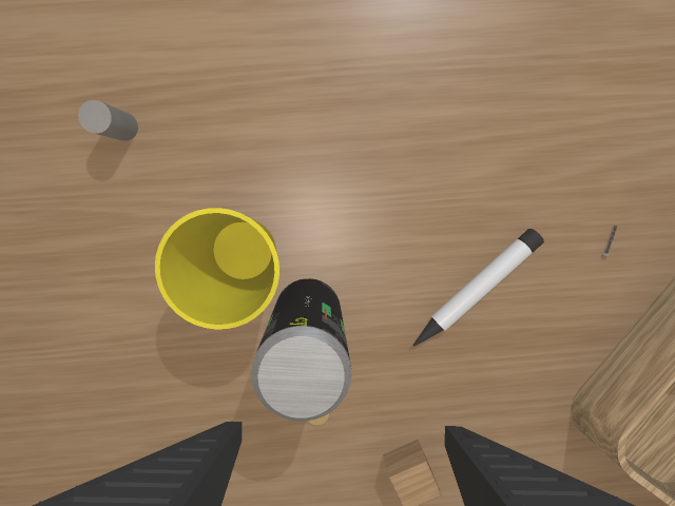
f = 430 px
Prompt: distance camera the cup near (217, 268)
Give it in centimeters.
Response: 34.1 cm

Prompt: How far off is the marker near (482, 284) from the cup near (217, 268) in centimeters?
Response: 21.1 cm

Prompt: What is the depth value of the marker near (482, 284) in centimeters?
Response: 34.3 cm

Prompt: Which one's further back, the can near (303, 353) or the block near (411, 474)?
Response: the block

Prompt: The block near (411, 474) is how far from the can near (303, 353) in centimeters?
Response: 19.2 cm

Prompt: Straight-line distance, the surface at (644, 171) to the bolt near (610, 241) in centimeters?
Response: 6.3 cm

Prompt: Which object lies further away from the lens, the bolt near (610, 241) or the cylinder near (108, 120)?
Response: the bolt

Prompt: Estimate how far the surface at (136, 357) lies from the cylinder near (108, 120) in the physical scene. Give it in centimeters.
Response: 18.9 cm

